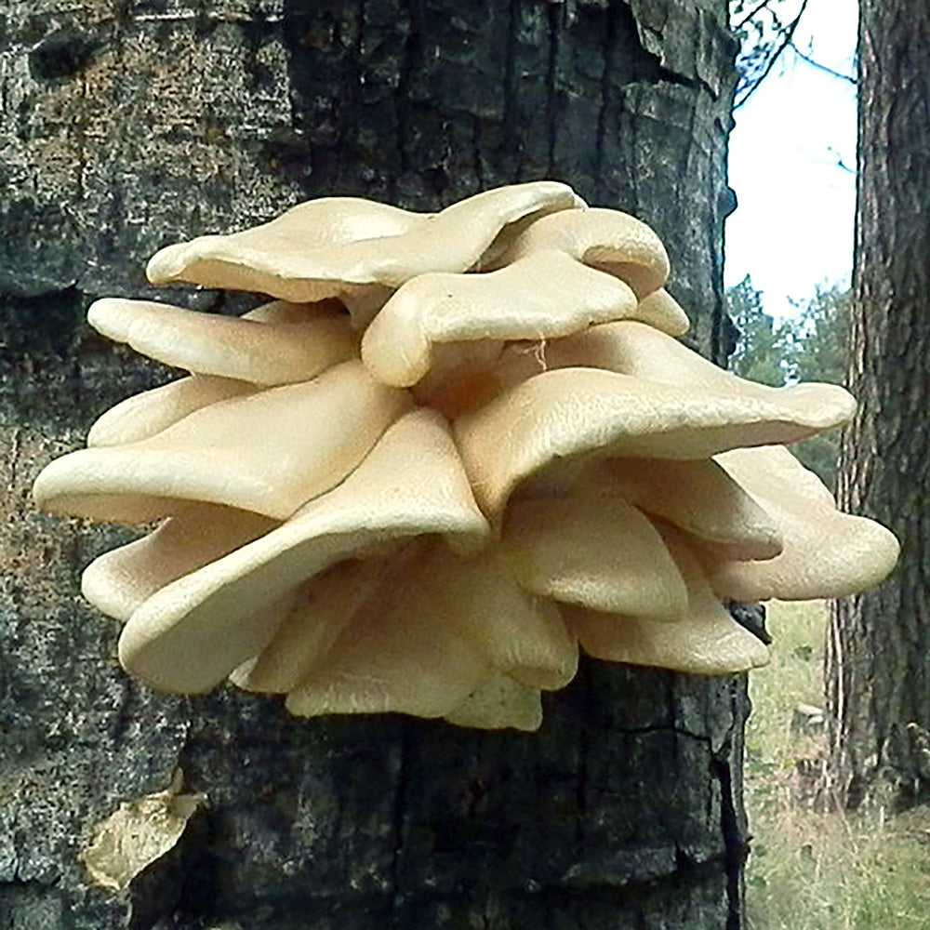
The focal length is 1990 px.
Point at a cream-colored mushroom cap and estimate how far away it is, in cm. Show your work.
Pixel: (352, 245)
Opposite edges: (148, 274), (576, 204)
Apparent span = √((576 − 148)² + (274 − 204)²) = 434 px
Actual span ≈ 15.0 cm
Depth = focal length × actual span ÷ apparent span = 1990 × 15.0 ÷ 434 = 68.8 cm
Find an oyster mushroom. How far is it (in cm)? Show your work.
Pixel: (444, 468)
Opposite edges: (46, 468), (893, 539)
Apparent span = √((893 − 46)² + (539 − 468)²) = 850 px
Actual span ≈ 29.1 cm
Depth = focal length × actual span ÷ apparent span = 1990 × 29.1 ÷ 850 = 68.1 cm
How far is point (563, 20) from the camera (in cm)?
79.7
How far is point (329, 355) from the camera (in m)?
0.71
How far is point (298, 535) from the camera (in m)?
0.60
